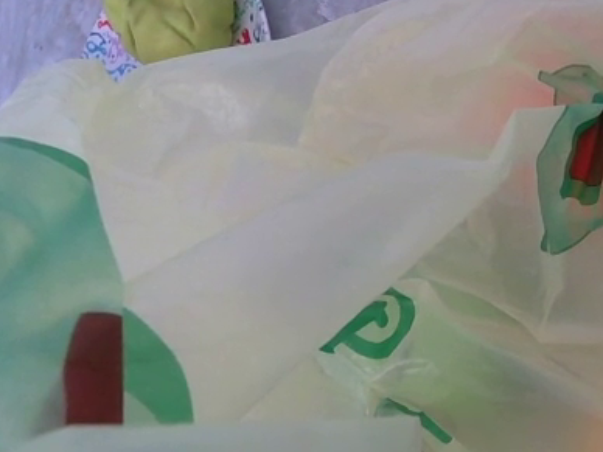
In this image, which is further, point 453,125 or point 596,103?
point 453,125

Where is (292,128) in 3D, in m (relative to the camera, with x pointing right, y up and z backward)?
(-0.003, 0.036, -0.223)

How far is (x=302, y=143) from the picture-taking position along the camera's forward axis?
22.1 centimetres

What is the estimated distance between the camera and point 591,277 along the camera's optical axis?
0.19 m

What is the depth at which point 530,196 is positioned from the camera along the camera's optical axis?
187mm

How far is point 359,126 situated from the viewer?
21.6 centimetres

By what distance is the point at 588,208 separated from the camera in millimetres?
186

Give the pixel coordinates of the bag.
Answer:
[376, 216]

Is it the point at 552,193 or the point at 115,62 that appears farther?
the point at 115,62

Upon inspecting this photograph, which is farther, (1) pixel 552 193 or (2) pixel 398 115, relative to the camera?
(2) pixel 398 115

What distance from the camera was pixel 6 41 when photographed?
655 mm

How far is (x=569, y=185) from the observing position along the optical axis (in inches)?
7.28

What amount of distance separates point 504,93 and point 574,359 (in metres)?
0.09

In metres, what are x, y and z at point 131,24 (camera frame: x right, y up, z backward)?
(-0.084, 0.100, -0.312)

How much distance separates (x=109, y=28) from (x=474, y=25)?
0.33 m

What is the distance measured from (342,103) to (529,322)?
0.10 metres

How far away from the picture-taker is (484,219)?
191mm
